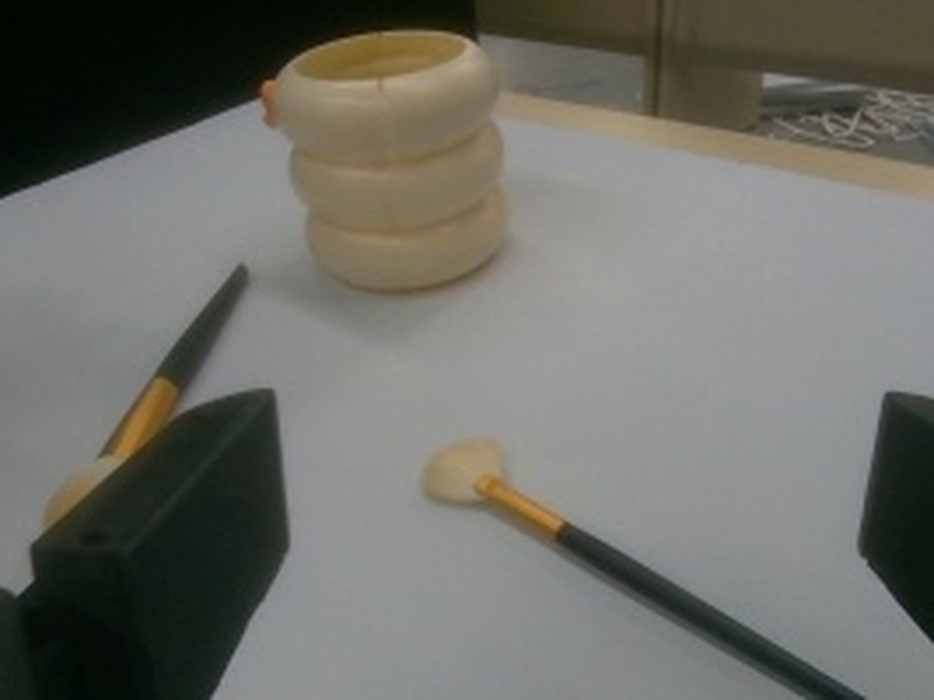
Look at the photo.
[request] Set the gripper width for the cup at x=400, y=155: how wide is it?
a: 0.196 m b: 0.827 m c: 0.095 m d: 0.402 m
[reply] c
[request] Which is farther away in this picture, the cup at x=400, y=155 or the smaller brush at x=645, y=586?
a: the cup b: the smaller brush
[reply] a
